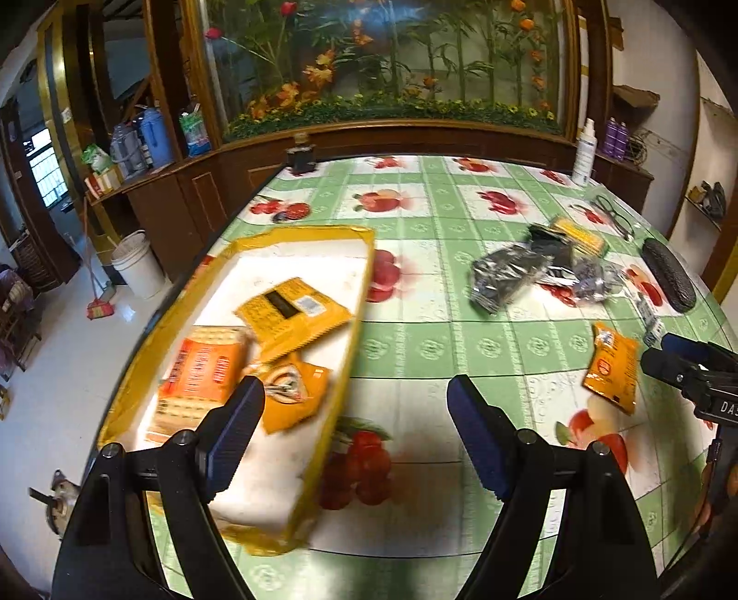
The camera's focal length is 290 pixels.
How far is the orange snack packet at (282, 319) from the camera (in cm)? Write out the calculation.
Physical span ≈ 6.8 cm
Opposite edges: (254, 334), (327, 296)
Span in pixels = √((327 - 254)² + (334 - 296)²) = 82 px
Distance = focal length × physical span / span in pixels = 290 × 6.8 / 82 = 24.0 cm
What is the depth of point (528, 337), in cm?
22.4
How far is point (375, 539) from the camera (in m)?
0.130
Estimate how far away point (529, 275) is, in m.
0.230
